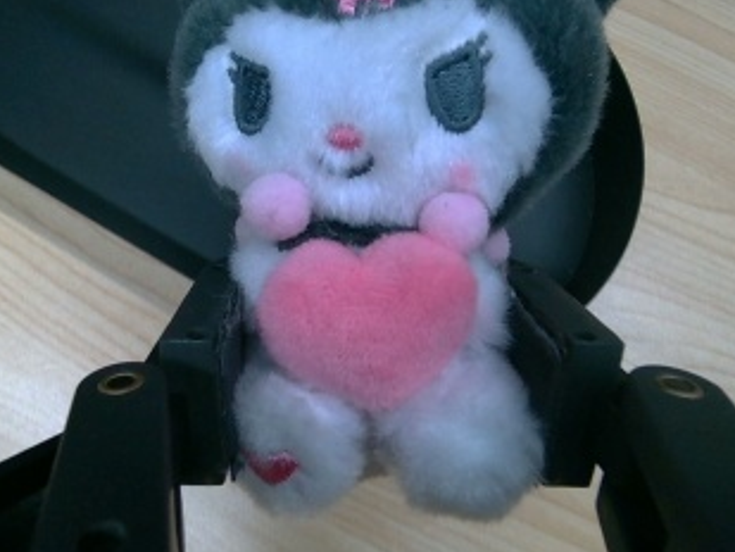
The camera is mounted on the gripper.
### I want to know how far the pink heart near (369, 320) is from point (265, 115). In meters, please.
About 0.032m

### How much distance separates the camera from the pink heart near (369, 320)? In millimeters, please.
About 62mm

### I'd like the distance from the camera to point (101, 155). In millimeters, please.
About 188mm

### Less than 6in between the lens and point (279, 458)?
Yes

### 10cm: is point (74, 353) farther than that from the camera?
Yes

